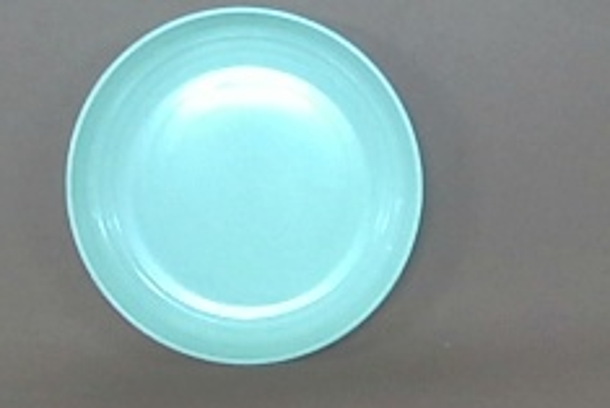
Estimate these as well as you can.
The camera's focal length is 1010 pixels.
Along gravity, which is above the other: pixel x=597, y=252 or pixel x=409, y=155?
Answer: pixel x=409, y=155
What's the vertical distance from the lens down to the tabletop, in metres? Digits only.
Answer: 0.584
